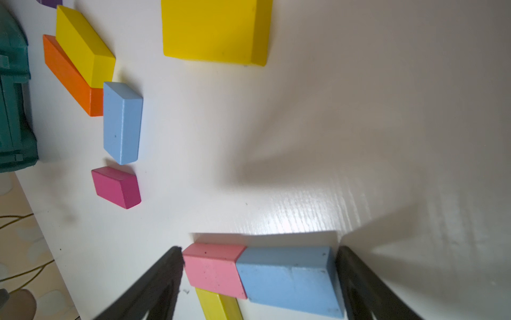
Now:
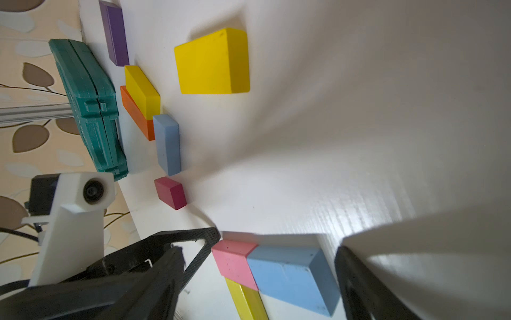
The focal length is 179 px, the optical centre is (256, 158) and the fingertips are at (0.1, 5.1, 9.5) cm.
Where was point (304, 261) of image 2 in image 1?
[317, 262]
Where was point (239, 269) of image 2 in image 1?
[222, 277]
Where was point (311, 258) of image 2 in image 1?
[325, 258]
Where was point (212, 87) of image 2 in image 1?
[221, 52]
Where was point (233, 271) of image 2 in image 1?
[212, 279]
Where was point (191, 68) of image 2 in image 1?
[188, 23]
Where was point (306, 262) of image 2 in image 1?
[322, 262]
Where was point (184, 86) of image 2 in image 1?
[171, 45]
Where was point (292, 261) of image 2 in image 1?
[302, 263]
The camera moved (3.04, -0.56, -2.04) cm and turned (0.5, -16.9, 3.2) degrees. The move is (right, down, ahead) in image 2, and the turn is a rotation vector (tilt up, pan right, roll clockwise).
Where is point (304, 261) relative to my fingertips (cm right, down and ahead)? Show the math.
Match in image 1: (317, 262)
Lens distortion: small
With the camera's turn undone = (317, 262) rotated by (-0.5, 16.9, -3.2) degrees = (393, 276)
Disparity in x = 393 - 304 = 89 px
Pixels from centre = 393 - 256 = 137 px
Depth = (focal length * move right - pixels from centre * move ahead) / disparity = (179 * 3.04 - 137 * (-2.04)) / 89 = (544.16 - (-279.48)) / 89 = 823.64 / 89 = 9.3 cm
Right of the camera ~ 2.4 cm
Down from the camera ~ 5.0 cm
Offset = (right, down, depth) - fingertips = (2.4, 5.0, 9.3) - (0.1, 5.1, 9.5) = (2.3, -0.1, -0.2) cm
Between the fingers? maybe
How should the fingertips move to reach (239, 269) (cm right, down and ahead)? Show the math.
Match in image 1: (222, 277)
Lens distortion: small
With the camera's turn undone = (222, 277) rotated by (-0.5, 16.9, -3.2) degrees = (282, 279)
Disparity in x = 282 - 239 = 43 px
Pixels from centre = 282 - 256 = 26 px
Depth = (focal length * move right - pixels from centre * move ahead) / disparity = (179 * 3.04 - 26 * (-2.04)) / 43 = (544.16 - (-53.04)) / 43 = 597.2 / 43 = 13.9 cm
Right of the camera ~ -1.3 cm
Down from the camera ~ 8.1 cm
Offset = (right, down, depth) - fingertips = (-1.3, 8.1, 13.9) - (0.1, 5.1, 9.5) = (-1.4, 3.0, 4.4) cm
Between the fingers? no
